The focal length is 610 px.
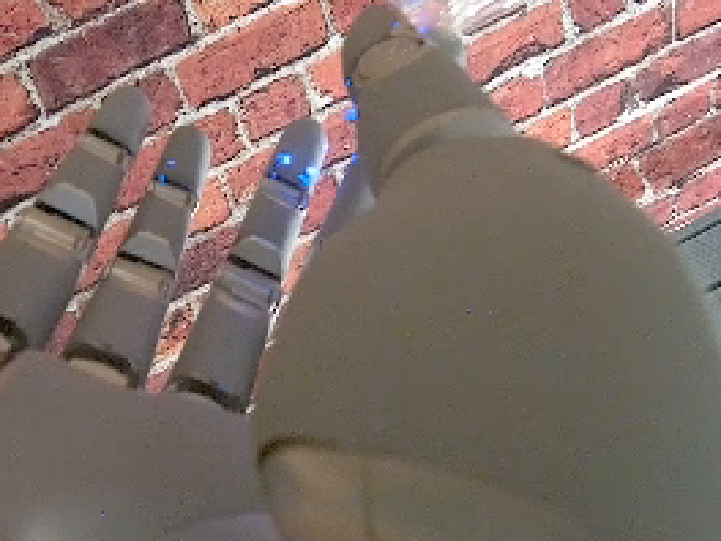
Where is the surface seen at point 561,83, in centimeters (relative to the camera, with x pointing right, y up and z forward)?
(25.8, 23.4, 87.4)

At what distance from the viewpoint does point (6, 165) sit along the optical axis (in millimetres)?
620

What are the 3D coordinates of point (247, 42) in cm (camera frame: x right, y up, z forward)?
(-13.2, 24.1, 67.2)

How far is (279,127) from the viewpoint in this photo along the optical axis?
2.392 feet

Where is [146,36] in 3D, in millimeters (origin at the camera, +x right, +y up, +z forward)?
(-236, 237, 625)

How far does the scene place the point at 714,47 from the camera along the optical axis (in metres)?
0.948

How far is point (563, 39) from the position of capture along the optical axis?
843mm

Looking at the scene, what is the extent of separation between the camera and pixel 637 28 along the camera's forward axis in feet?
2.889

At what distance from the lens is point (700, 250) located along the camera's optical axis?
2032mm

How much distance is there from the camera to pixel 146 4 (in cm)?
61.2

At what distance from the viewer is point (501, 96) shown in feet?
2.762

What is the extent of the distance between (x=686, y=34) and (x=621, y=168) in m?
0.181

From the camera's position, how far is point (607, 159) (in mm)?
970
